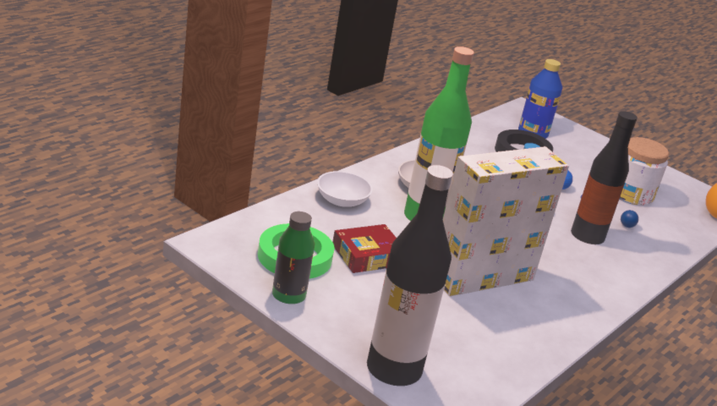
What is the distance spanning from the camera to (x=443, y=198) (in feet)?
3.75

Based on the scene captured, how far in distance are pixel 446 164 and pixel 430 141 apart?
45 mm

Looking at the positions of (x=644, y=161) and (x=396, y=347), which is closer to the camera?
(x=396, y=347)

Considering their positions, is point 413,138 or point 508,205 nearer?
point 508,205

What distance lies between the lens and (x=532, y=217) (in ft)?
4.72

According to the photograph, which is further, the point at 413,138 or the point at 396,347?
the point at 413,138

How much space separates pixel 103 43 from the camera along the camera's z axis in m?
3.86

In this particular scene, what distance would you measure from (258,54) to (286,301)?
4.472 ft

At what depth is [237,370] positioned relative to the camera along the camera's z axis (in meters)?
2.35

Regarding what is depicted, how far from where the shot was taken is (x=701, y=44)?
199.06 inches

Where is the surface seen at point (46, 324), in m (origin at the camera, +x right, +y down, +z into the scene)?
(-0.765, 0.298, 2.380)

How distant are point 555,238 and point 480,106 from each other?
7.616ft

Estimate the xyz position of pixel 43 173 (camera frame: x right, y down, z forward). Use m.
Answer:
(-0.963, -0.089, 2.964)

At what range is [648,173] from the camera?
1.75m

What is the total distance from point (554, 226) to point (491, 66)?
272.8cm

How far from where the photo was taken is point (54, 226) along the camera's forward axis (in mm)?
2738

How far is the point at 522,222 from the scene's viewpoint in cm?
143.6
